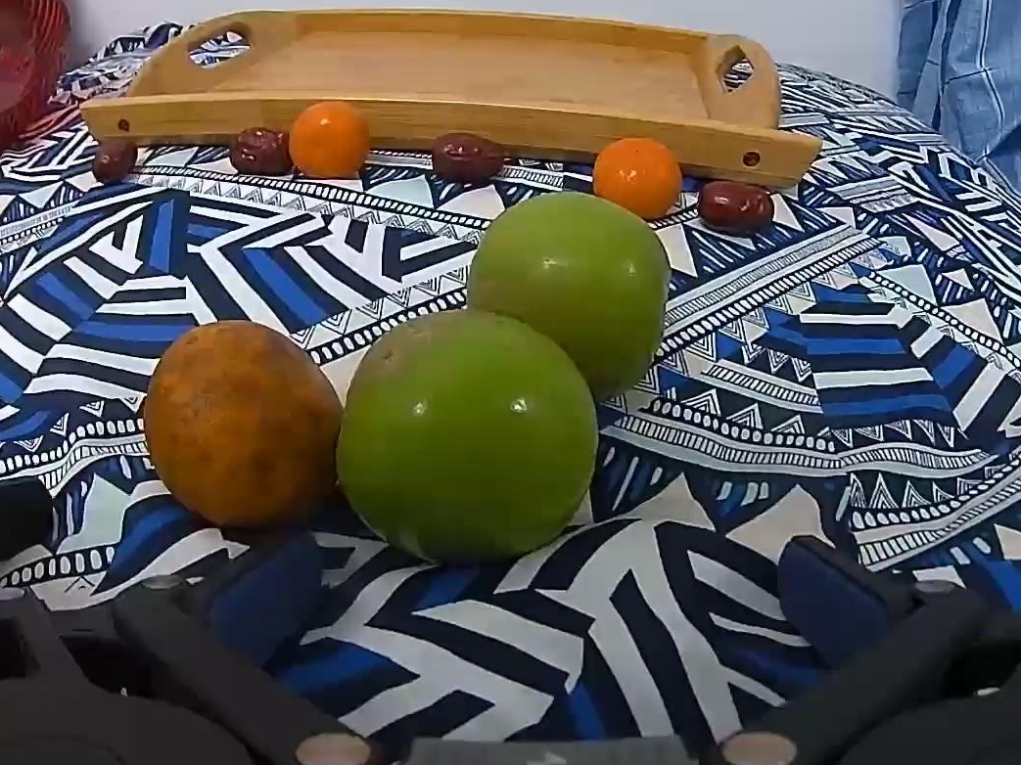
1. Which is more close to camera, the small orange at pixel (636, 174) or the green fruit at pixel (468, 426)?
the green fruit
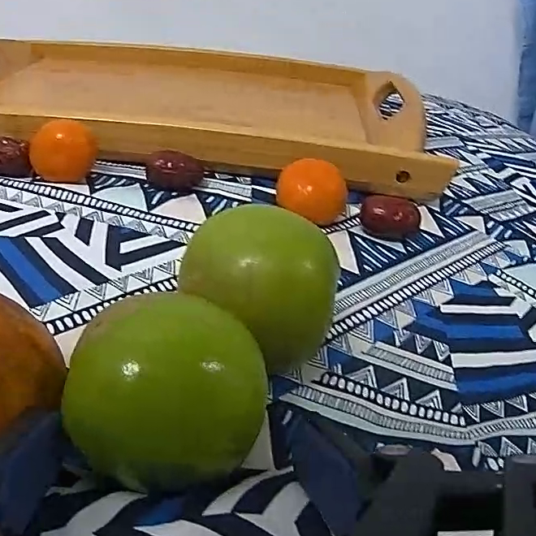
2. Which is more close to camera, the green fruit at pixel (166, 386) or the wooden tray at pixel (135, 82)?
the green fruit
